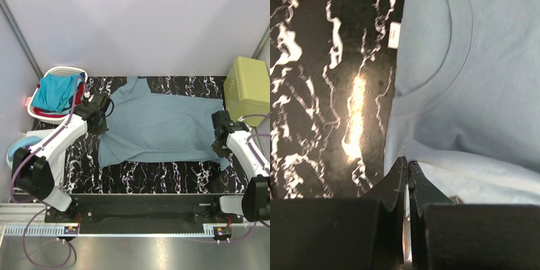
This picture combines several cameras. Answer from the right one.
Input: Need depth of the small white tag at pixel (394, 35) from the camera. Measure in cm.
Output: 24.0
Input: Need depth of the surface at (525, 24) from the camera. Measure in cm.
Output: 23.1
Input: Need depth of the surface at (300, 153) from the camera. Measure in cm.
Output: 28.8
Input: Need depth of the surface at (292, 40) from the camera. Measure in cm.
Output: 24.5
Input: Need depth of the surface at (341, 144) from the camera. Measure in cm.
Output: 28.3
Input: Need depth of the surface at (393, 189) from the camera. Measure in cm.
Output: 9.1
